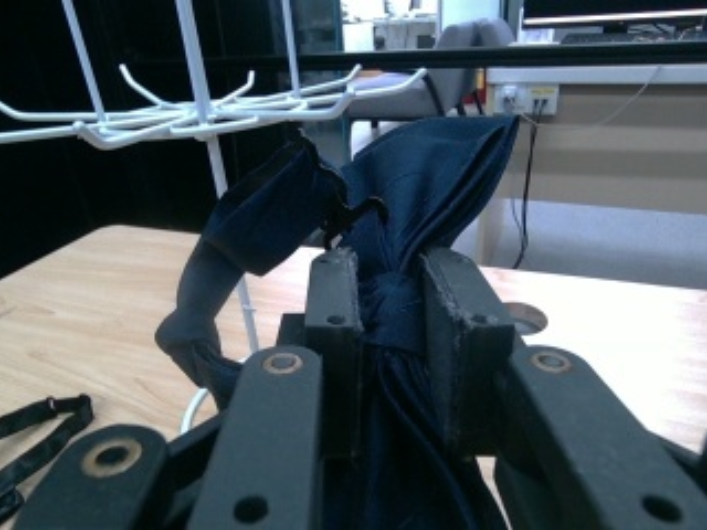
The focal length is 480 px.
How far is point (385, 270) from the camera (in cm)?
10.5
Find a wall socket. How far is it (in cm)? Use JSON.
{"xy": [522, 96], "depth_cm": 130.3}
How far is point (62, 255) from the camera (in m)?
0.586
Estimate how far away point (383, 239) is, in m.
0.111
